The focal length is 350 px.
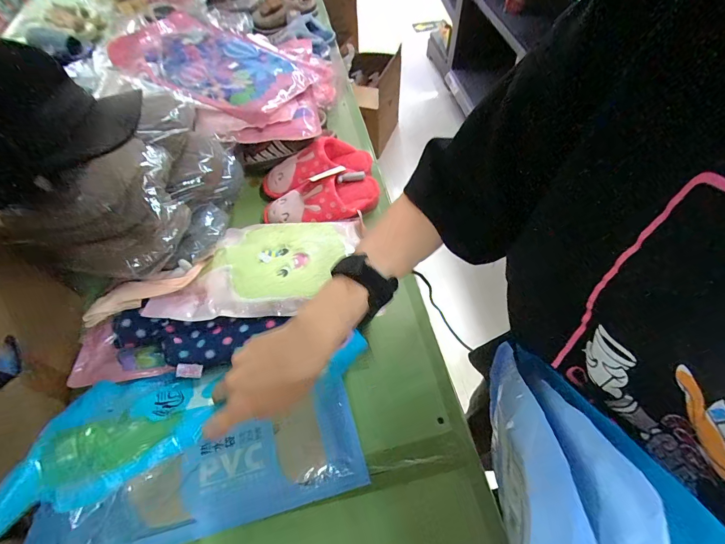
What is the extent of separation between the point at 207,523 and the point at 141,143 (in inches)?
17.93

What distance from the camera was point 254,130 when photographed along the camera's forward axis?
2.018 ft

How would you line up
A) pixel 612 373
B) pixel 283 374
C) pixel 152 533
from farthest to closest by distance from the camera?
pixel 152 533, pixel 283 374, pixel 612 373

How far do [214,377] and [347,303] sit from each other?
0.256 m

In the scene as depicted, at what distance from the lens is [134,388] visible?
1.519ft

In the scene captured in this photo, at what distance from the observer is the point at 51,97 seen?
42.1 cm

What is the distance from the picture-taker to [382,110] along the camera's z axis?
1.656 meters

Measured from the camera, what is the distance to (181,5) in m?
0.851

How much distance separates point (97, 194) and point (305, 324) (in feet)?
1.010

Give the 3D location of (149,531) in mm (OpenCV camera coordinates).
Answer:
(-237, 288, 392)

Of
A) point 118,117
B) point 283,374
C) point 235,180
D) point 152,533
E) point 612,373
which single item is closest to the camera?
point 612,373

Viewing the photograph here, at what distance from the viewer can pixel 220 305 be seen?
1.569 ft

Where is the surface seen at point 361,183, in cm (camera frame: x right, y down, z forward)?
(-0.1, -15.8, 62.9)

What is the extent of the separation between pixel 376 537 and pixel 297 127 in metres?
0.615

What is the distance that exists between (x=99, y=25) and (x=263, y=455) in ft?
4.419

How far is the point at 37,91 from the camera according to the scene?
40.8cm

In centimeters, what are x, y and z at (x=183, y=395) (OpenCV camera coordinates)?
(-22.2, 15.4, 44.0)

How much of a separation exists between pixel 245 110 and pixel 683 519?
69.8 centimetres

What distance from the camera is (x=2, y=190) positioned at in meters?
0.392

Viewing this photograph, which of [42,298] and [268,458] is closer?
[268,458]

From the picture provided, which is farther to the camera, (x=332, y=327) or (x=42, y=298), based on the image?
(x=42, y=298)

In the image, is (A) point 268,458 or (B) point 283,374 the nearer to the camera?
(B) point 283,374

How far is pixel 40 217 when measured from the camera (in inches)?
16.47
